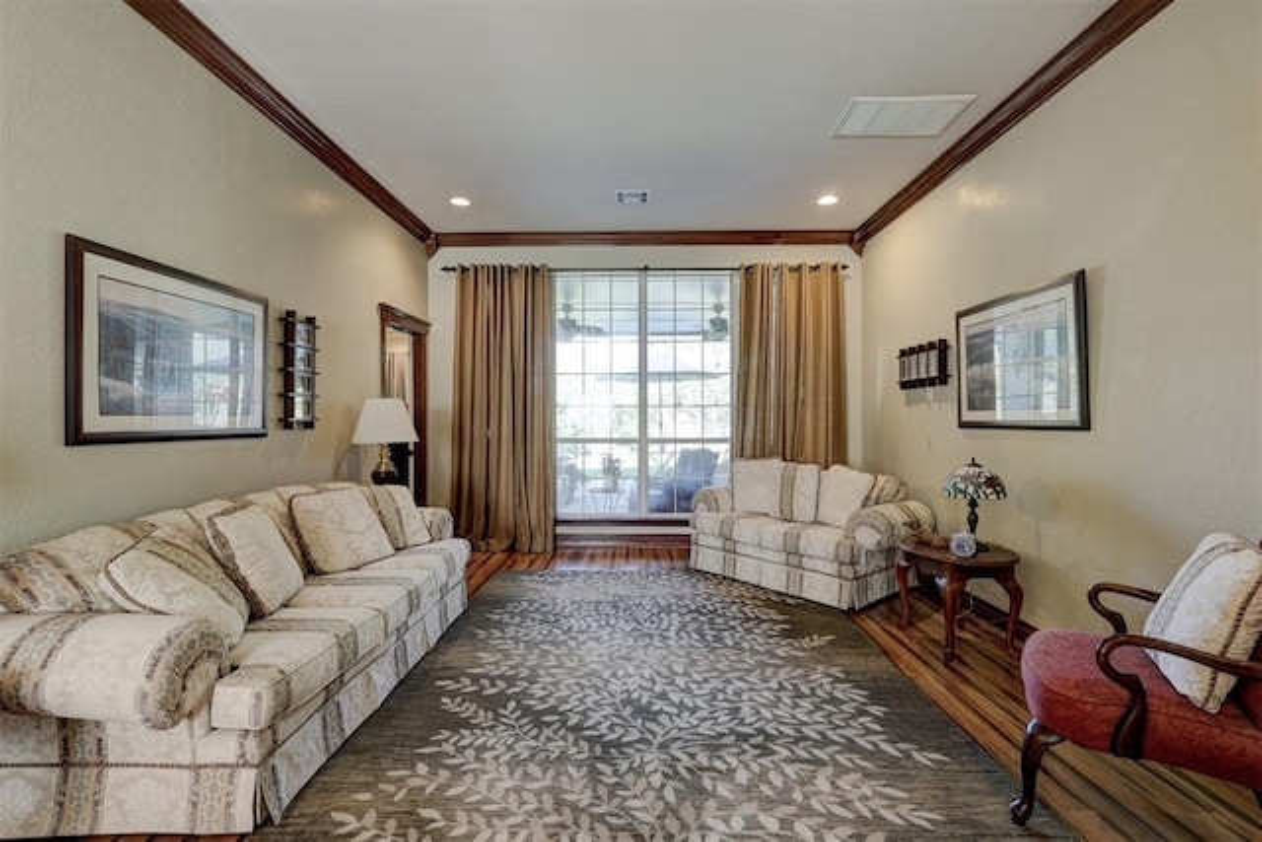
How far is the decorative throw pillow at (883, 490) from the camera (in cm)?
416.0
